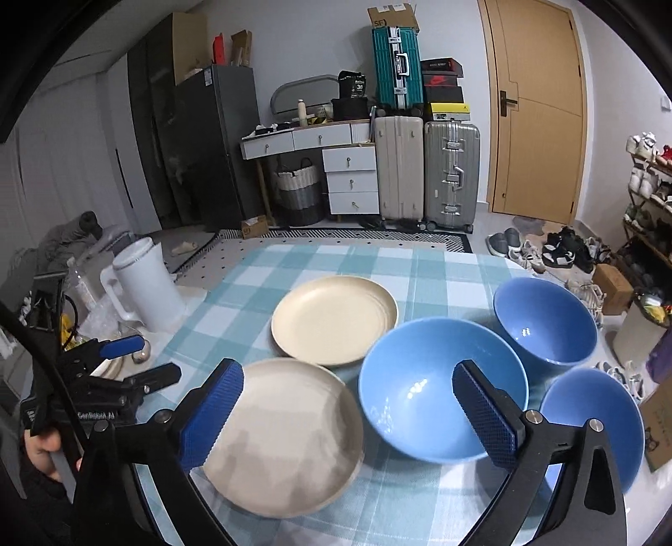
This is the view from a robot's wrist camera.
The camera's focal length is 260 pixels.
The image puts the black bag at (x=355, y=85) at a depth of 121.0 cm.
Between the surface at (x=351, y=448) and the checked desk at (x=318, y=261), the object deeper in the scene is the checked desk at (x=318, y=261).
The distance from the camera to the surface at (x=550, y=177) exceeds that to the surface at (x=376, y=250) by 92.0 cm.
